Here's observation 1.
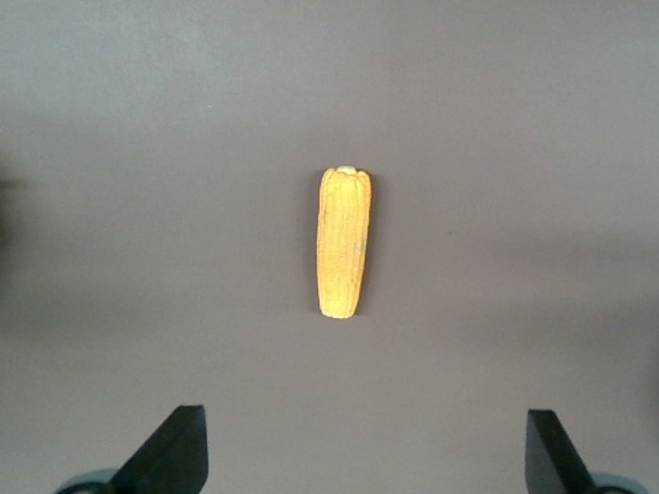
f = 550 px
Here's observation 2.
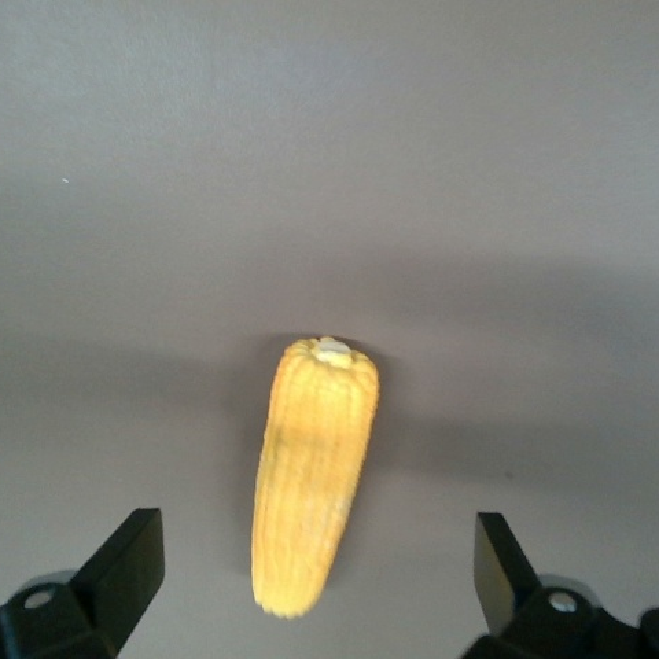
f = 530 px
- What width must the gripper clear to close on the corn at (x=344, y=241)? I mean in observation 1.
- 5.2 cm
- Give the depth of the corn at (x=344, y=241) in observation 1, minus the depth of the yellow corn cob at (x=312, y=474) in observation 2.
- 28.7 cm
